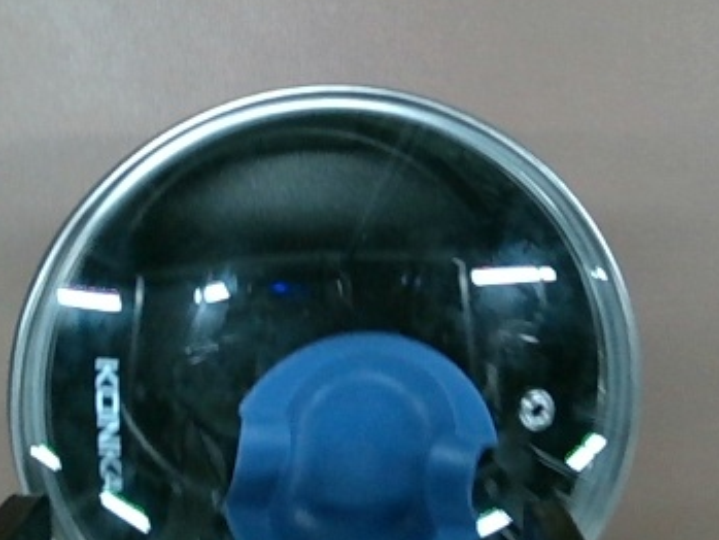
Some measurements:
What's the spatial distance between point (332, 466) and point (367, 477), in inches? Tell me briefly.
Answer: The distance of point (332, 466) from point (367, 477) is about 0.3 in.
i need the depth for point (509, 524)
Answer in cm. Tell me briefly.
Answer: The z-distance from the camera to point (509, 524) is 20.4 cm.
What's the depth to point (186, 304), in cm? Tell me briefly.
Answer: Point (186, 304) has a depth from the camera of 21.1 cm.
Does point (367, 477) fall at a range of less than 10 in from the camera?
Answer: Yes.
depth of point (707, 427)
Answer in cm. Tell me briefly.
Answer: The depth of point (707, 427) is 33.4 cm.
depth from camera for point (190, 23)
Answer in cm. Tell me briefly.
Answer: From the viewpoint of this photo, point (190, 23) is 27.9 cm away.
